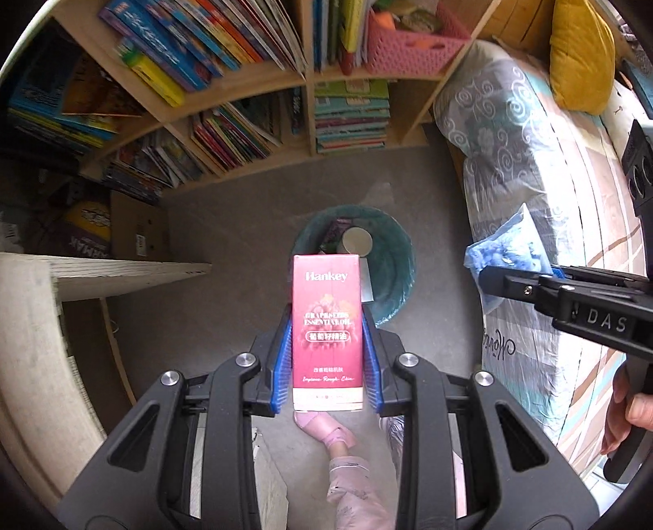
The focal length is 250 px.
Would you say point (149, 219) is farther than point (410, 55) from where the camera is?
Yes

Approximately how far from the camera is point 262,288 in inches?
28.28

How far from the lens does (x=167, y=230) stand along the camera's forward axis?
0.69 metres

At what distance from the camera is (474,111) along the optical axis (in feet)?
1.48

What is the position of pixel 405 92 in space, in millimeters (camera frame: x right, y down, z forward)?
(219, -461, 579)

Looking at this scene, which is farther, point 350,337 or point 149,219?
point 149,219

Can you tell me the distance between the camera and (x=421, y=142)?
30.34 inches

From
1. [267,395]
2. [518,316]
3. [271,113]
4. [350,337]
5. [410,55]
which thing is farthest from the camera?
[271,113]

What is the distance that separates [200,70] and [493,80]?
23.27 inches

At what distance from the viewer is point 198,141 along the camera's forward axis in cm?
50.1

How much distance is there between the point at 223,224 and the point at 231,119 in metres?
0.33

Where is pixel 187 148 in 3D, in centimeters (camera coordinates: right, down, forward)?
(-33.8, -25.8, 49.9)

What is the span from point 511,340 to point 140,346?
1.16 meters

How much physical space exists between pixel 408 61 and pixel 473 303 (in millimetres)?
749

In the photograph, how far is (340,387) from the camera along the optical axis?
3.62 inches

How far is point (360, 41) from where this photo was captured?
0.30 meters

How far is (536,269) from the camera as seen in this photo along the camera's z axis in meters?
0.12

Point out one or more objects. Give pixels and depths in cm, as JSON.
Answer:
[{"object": "bed", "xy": [531, 184], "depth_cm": 35.5}, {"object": "curved wooden bookshelf", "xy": [310, 82], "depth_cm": 38.4}, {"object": "teal-lined trash bin", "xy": [388, 261], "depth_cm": 56.1}, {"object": "cardboard box", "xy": [139, 237], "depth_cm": 53.4}]
